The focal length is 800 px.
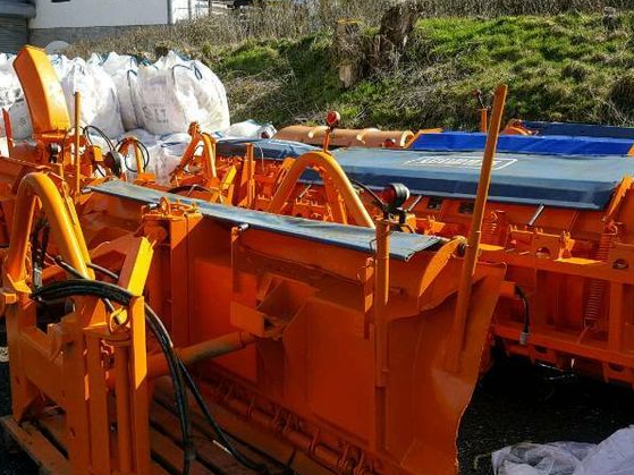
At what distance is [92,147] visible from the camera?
5.76 meters

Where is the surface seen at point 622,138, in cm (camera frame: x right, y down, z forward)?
(215, -70, 584)

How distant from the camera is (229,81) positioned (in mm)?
14297

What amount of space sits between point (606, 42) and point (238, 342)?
964 cm

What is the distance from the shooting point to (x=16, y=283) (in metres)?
3.25

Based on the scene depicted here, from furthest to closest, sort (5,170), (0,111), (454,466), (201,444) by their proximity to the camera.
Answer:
(0,111), (5,170), (201,444), (454,466)

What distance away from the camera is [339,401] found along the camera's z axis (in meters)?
2.91

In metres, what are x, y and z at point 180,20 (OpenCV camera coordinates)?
(-4.20, -6.69, 24.26)

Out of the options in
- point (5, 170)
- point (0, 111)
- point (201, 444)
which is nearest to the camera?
point (201, 444)

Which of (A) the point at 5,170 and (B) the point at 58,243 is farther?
(A) the point at 5,170

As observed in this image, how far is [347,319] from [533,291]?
5.16 ft

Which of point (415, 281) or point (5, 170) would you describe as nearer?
point (415, 281)

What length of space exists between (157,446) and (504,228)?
2.21 meters

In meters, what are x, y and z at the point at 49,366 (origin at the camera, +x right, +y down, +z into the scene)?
(-1.03, 0.50, 3.00)

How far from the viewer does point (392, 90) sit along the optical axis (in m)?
12.1

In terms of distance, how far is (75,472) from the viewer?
2.91 metres

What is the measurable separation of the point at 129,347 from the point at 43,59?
3.93 metres

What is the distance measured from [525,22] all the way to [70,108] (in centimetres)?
720

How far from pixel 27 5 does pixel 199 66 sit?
21188 millimetres

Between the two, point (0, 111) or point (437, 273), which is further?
point (0, 111)

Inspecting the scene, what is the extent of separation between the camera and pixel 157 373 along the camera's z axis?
288cm

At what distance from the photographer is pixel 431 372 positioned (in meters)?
2.59

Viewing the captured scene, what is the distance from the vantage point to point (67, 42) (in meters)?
27.1
